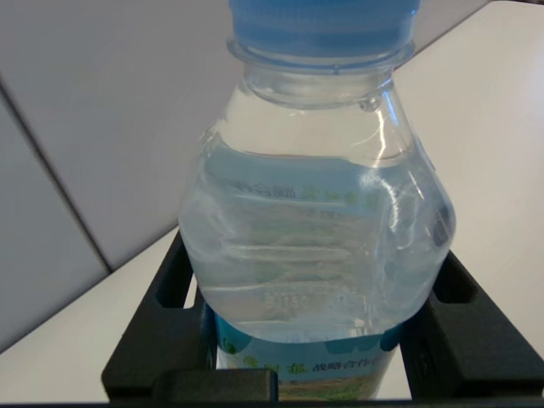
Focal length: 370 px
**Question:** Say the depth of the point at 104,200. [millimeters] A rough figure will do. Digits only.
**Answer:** 240

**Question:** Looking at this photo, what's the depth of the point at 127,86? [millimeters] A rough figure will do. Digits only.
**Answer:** 217

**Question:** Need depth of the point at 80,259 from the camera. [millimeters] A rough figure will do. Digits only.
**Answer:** 245

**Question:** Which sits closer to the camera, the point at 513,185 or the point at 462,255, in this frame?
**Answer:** point at 462,255

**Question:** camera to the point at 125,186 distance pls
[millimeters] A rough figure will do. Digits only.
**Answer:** 247

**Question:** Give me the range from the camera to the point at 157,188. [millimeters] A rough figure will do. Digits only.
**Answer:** 268

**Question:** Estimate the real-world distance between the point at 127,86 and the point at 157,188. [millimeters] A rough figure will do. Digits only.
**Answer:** 78

